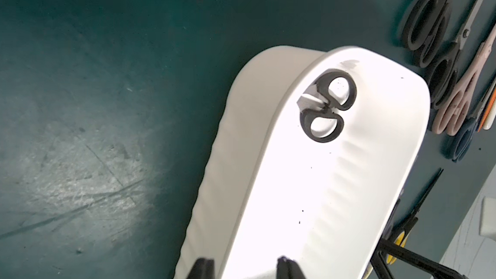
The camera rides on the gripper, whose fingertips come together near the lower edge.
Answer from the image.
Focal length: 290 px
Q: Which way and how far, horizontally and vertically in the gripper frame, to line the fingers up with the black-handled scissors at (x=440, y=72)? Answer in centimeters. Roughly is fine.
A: Move 23 centimeters to the right and 3 centimeters down.
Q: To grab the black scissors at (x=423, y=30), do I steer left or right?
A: I'm going with right.
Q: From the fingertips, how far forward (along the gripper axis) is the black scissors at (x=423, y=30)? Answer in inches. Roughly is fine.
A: Something like 9 inches.
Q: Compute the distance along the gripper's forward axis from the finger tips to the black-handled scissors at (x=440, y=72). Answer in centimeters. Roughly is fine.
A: Estimated 26 centimeters.
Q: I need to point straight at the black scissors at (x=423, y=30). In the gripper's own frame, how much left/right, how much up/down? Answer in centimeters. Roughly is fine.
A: To line the gripper up with the black scissors at (x=423, y=30) in its own frame, it should move 17 centimeters to the right and 3 centimeters up.
